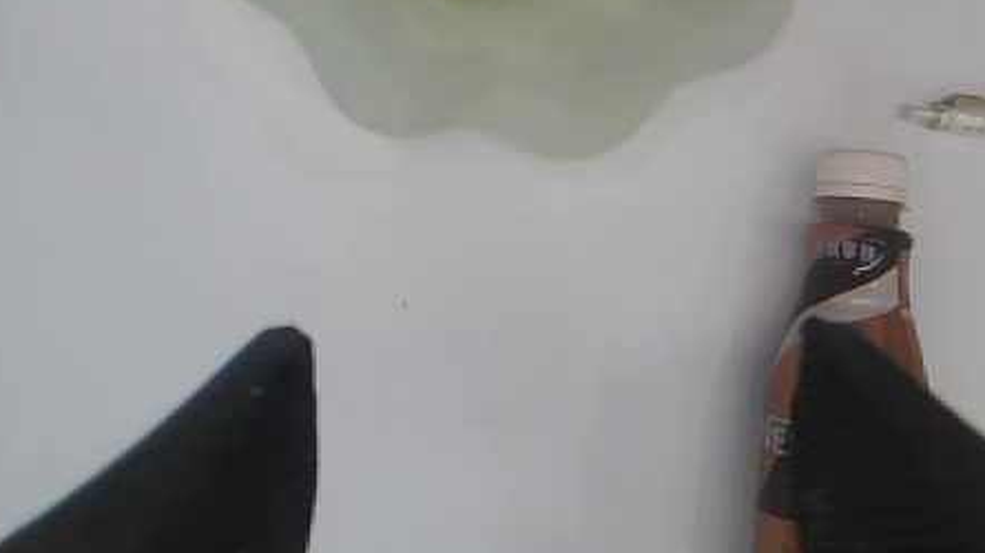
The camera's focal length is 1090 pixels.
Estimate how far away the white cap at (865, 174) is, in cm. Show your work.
Actual size ≈ 3.0 cm
Edges: (817, 171), (905, 178)
Size in pixels = √((905 − 817)² + (178 − 171)²) = 88 px
Depth = focal length × actual size / size in pixels = 1090 × 3.0 / 88 = 37.2 cm
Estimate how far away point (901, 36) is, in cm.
43.0
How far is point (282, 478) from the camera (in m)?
0.104
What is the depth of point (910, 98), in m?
0.427
